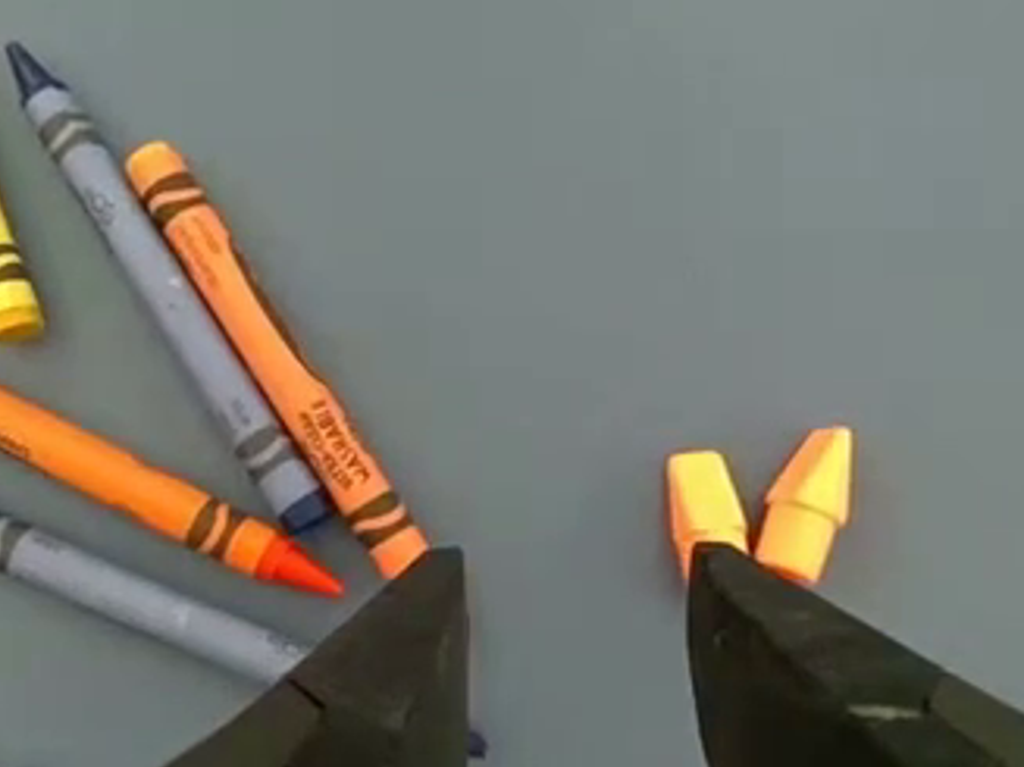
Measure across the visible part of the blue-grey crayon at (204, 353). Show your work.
Real span ≈ 9.3 cm
Opposite edges: (11, 44), (312, 525)
Apparent span = √((312 − 11)² + (525 − 44)²) = 567 px
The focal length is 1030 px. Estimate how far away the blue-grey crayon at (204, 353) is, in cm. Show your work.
Distance = focal length × real span / apparent span = 1030 × 9.3 / 567 = 16.9 cm
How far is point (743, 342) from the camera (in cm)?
16.6
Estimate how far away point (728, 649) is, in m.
0.092
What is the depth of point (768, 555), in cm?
15.4
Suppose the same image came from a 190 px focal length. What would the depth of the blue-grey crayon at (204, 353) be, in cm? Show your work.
Distance = focal length × real span / apparent span = 190 × 9.3 / 567 = 3.1 cm
